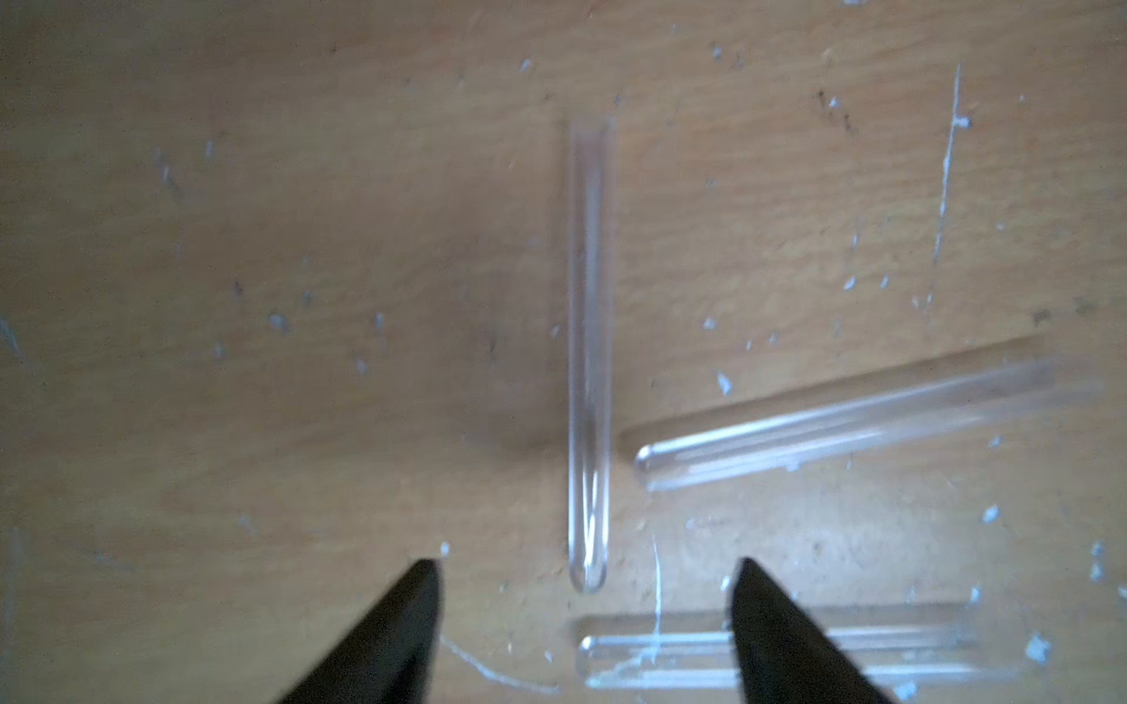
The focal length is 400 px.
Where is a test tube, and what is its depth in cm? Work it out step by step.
Position in the image: (592, 130)
Opposite edges: (587, 592), (590, 118)
Apparent span = sqrt((590 - 587)^2 + (592 - 118)^2) = 474 px
Physical span ≈ 16.0 cm
Distance = focal length * physical span / apparent span = 400 * 16.0 / 474 = 13.5 cm
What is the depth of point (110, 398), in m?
0.147
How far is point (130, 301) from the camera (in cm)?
14.4
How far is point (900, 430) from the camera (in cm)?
14.2
